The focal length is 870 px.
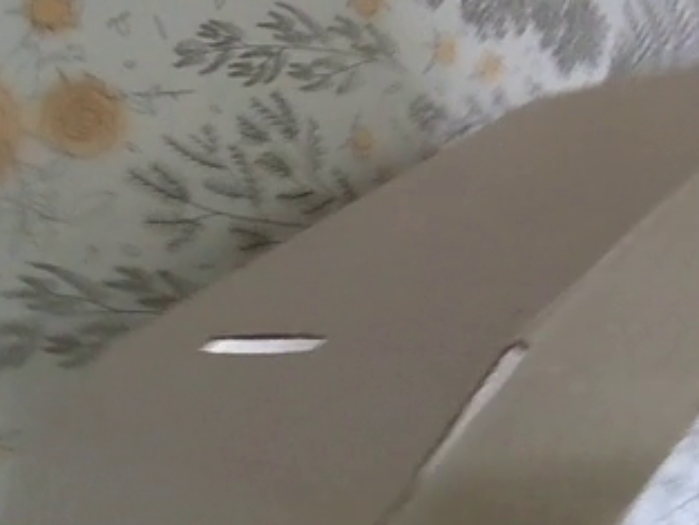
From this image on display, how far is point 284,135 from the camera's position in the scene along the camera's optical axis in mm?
354

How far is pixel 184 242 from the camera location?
0.33 m

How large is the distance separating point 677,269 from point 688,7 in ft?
1.44

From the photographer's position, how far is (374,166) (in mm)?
379

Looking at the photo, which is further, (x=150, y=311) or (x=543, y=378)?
(x=150, y=311)

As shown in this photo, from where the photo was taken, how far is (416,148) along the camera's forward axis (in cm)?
39.3

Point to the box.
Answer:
(347, 407)

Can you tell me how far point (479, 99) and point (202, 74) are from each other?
0.14m

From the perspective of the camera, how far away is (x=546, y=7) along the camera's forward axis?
44.9 cm

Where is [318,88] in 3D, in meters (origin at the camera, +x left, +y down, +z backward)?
(0.013, -0.073, -0.364)

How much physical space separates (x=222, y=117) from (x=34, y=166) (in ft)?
0.24

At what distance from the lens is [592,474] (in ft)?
0.37

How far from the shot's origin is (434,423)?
123 mm

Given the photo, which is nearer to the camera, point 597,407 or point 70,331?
point 597,407

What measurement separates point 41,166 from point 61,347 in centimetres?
6.1

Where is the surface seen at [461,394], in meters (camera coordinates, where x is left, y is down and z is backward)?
(-0.016, 0.019, -0.126)

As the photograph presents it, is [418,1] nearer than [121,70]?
No

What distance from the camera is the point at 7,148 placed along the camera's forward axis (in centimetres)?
29.2
